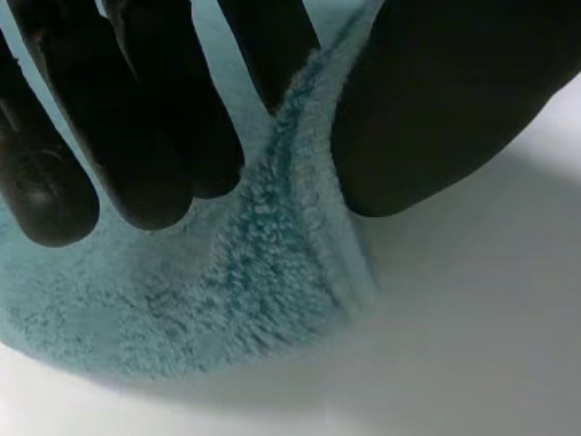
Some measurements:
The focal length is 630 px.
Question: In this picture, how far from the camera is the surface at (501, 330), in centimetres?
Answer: 15.8 cm.

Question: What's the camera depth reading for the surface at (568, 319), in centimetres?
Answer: 15.2 cm.

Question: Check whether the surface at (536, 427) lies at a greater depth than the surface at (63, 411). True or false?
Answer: False.

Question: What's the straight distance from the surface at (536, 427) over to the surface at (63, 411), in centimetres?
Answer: 16.3 cm.

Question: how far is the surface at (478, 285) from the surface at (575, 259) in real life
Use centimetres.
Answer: 2.3 cm.

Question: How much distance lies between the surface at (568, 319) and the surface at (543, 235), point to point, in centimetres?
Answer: 2.1 cm.

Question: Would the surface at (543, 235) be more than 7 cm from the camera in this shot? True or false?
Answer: True.

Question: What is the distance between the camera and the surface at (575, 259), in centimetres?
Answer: 15.5 cm.

